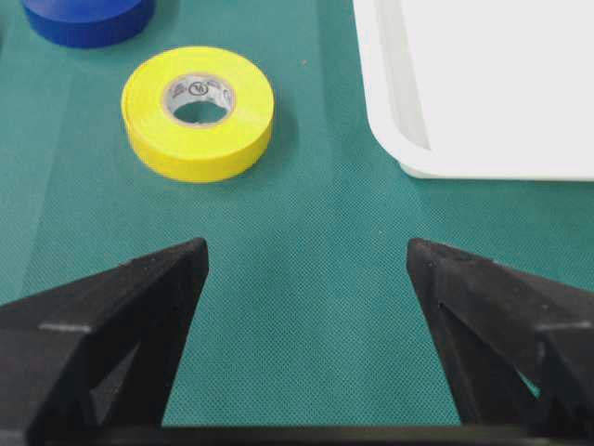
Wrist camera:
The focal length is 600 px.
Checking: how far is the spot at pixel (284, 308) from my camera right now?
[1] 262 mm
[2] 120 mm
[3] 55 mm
1
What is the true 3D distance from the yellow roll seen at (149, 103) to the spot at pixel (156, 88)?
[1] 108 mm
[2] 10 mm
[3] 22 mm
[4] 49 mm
2
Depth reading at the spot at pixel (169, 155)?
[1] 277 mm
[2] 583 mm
1
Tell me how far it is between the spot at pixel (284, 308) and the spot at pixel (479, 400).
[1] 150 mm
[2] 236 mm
1
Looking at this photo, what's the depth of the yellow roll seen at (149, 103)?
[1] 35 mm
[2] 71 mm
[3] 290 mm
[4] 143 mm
3
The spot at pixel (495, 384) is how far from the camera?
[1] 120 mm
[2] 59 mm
1
